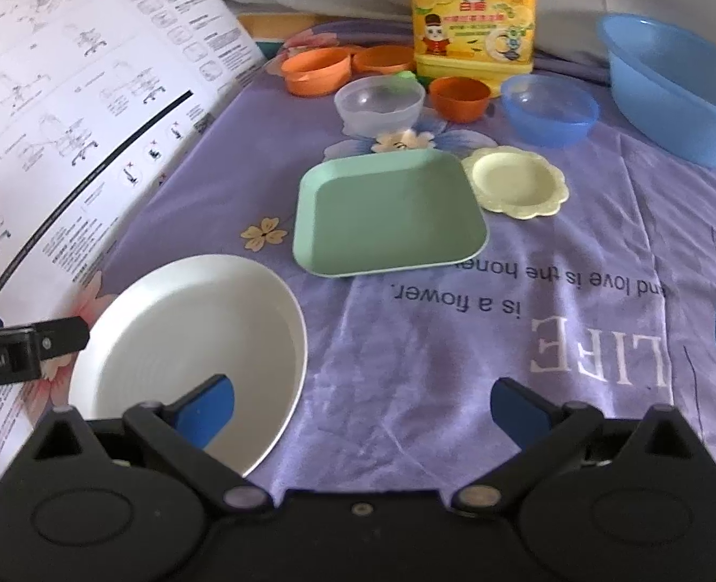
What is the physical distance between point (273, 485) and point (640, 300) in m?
0.268

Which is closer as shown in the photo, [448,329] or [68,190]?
[448,329]

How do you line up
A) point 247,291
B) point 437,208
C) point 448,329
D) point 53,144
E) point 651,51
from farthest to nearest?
point 651,51
point 53,144
point 437,208
point 247,291
point 448,329

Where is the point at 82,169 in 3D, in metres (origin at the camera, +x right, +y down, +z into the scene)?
(-0.317, -0.138, 0.363)

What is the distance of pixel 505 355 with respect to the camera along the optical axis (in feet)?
0.747

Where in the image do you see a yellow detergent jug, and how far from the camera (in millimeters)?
[474, 10], 348 millimeters

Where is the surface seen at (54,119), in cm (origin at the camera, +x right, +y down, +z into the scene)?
(-36.1, -20.1, 33.8)

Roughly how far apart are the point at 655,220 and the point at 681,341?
12.3 cm

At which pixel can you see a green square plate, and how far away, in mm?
(388,213), 314 mm

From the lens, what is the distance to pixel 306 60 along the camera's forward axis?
48.3 centimetres

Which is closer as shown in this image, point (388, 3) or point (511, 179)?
point (511, 179)

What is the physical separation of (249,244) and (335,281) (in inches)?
3.36

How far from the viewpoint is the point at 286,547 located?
0.046m

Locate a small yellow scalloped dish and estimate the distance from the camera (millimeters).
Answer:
(514,181), 319 millimeters

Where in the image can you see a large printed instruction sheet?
(35, 144)

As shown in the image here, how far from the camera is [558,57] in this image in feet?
1.435

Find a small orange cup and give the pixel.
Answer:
(458,96)

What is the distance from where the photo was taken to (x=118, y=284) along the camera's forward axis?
31.8 centimetres

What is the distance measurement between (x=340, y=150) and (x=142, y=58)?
34.2 cm

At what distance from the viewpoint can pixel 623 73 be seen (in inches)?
12.50

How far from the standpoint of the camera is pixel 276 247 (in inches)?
12.15

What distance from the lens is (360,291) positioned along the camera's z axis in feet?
0.888

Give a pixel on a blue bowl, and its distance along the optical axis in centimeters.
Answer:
[546, 110], 37.0 centimeters
